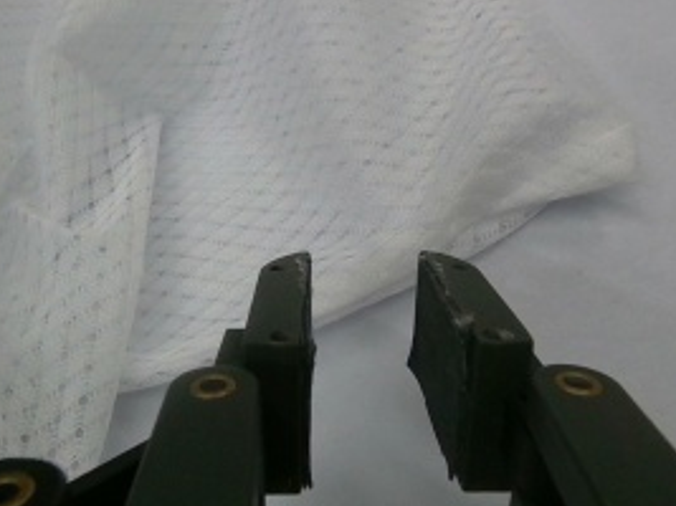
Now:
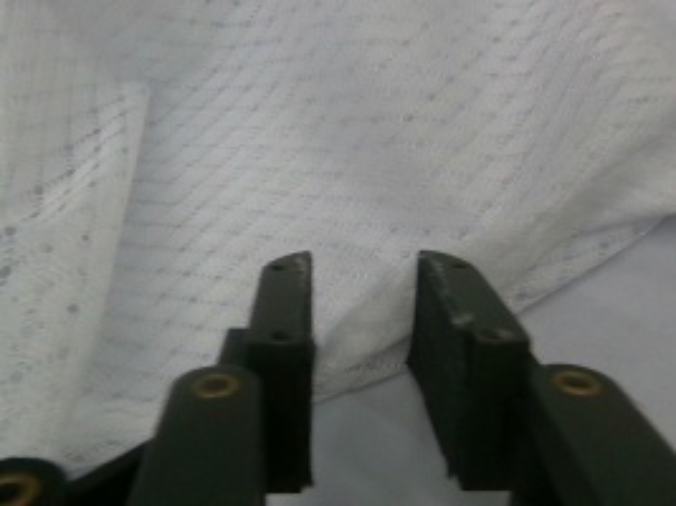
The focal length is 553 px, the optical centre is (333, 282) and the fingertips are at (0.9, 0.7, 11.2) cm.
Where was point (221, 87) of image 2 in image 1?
[218, 112]
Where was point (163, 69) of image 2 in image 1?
[172, 102]
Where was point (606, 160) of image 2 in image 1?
[500, 154]
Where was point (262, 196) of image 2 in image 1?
[242, 195]
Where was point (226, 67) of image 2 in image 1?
[221, 95]
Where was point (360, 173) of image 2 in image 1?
[316, 170]
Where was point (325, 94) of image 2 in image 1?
[290, 110]
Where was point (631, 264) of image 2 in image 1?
[525, 240]
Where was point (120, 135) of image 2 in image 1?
[144, 157]
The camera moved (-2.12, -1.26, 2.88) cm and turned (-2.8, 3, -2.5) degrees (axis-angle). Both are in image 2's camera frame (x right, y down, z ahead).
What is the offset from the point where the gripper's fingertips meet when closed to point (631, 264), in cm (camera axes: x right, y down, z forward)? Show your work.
In image 1: (525, 240)
Lens distortion: small
Without the rotation = (525, 240) rotated by (2.8, -3, 2.5) degrees = (496, 221)
Shift in x = 496 - 631 = -135 px
Pixels from centre = 496 - 333 = 163 px
Depth = (focal length * move right - pixels from centre * move ahead) / shift = (553 * (-2.12) - 163 * 2.88) / (-135) = (-1172.36 - 469.44) / (-135) = -1641.8 / (-135) = 12.2 cm
Right of the camera = (x - centre x) * depth / focal length = (631 - 333) * 12.2 / 553 = 6.6 cm
Down from the camera = (y - centre y) * depth / focal length = (264 - 282) * 12.2 / 553 = -0.4 cm
From the fingertips = (right, down, depth) - fingertips = (6.6, -0.4, 12.2) - (0.9, 0.7, 11.2) = (5.7, -1.1, 1.0) cm
Between the fingers? no
